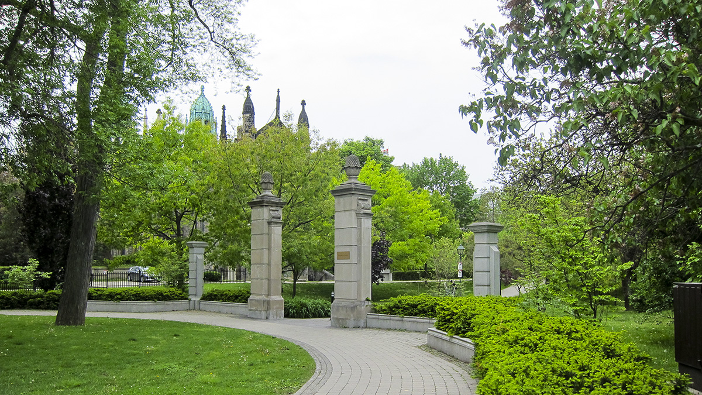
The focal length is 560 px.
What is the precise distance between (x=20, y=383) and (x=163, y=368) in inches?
78.5

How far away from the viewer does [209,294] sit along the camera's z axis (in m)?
21.9

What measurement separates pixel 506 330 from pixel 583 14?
4.32m

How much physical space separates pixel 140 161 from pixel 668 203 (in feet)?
35.5

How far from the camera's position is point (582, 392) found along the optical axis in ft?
16.7

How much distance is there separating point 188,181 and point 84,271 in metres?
3.67

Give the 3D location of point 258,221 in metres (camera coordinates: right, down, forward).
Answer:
(-3.08, 0.80, 18.61)

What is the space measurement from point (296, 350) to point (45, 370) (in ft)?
14.1

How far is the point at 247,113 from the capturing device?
7675 cm

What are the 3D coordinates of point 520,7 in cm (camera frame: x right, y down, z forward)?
(190, -212, 626)

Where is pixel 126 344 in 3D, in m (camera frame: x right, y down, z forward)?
(-4.69, 3.07, 11.71)

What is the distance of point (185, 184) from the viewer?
23.6 meters

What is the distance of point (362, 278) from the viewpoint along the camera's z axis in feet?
50.6

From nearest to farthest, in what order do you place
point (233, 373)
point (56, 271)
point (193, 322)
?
1. point (233, 373)
2. point (193, 322)
3. point (56, 271)

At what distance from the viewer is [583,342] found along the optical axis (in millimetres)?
6742

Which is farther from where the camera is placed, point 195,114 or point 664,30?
point 195,114

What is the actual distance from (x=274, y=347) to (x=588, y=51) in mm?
8222

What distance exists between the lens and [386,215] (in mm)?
30031

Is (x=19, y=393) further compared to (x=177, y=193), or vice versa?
(x=177, y=193)

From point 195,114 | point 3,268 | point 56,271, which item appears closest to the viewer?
point 56,271

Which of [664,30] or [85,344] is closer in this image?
[664,30]

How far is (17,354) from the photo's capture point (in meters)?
10.3

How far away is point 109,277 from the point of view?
4156 cm
